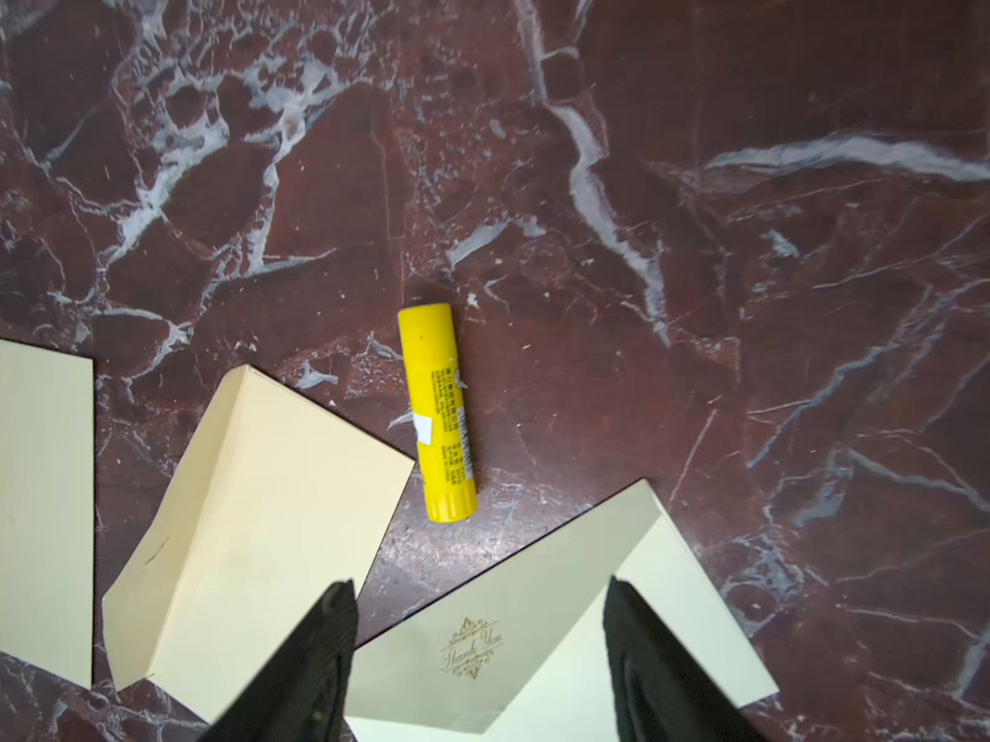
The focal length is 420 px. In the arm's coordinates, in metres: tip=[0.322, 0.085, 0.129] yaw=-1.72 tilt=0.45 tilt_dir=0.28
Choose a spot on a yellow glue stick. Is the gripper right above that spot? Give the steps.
Yellow glue stick: at (427, 323)
Where the gripper would land: (526, 457)
Error right in the picture ~ -0.044 m
Error up in the picture ~ 0.062 m
Picture right, in the arm's axes = (cos(yaw), sin(yaw)) = (cos(-1.72), sin(-1.72)) = (-0.149, -0.989)
Picture up, in the arm's axes = (-sin(yaw), cos(yaw)) = (0.989, -0.149)
Move = error right * picture right + error up * picture up = -0.044 * (-0.149, -0.989) + 0.062 * (0.989, -0.149) = (0.068, 0.034) m
New position = tip + move = (0.322, 0.085) + (0.068, 0.034) = (0.390, 0.119) m
Distance to move = sqrt(0.068**2 + 0.034**2) = 0.076 m
Lined up (within 0.02 m)? 0.076 >= 0.02, so no
